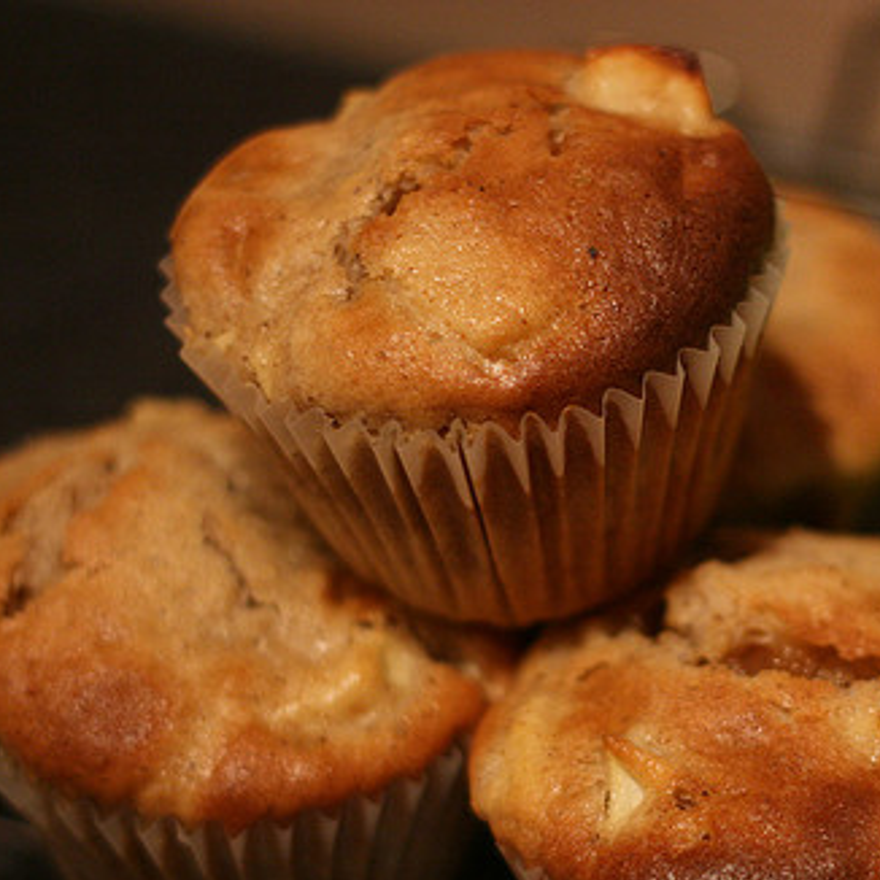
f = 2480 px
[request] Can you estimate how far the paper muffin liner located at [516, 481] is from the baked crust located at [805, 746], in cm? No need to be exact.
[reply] 5 cm.
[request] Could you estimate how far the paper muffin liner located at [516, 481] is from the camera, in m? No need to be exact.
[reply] 0.29 m.
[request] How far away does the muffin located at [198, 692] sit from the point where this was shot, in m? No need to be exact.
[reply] 0.29 m.
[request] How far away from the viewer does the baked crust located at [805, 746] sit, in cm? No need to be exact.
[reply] 28 cm.
